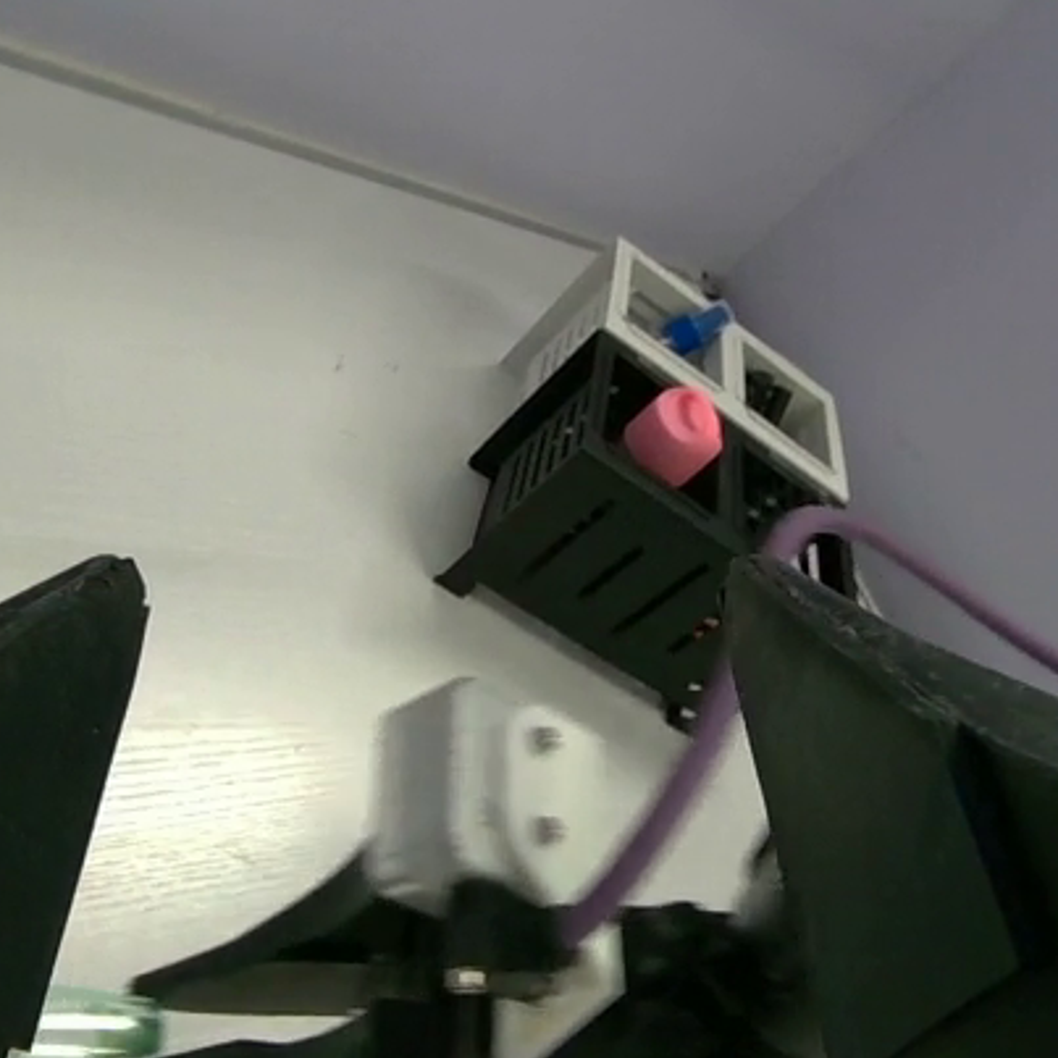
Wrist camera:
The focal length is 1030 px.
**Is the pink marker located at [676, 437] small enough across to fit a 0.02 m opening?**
nope

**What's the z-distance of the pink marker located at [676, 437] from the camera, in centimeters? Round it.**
Around 51 cm.

